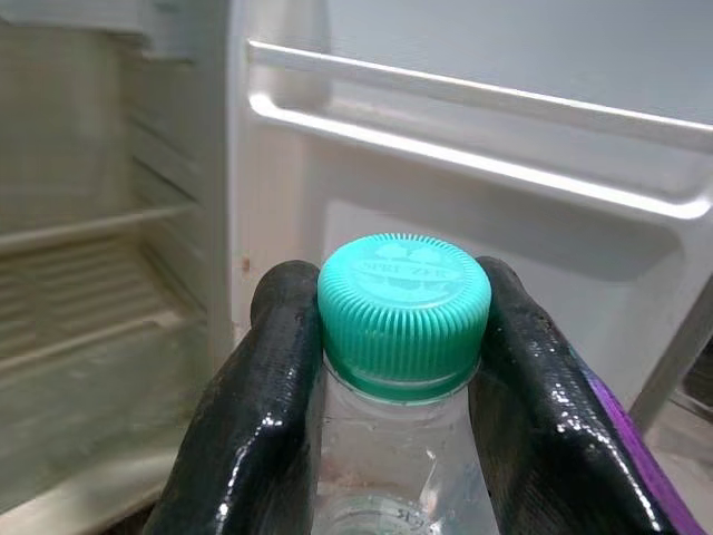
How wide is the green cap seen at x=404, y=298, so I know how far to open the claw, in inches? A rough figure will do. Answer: 1 inch
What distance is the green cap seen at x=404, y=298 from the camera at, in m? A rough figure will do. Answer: 0.07 meters
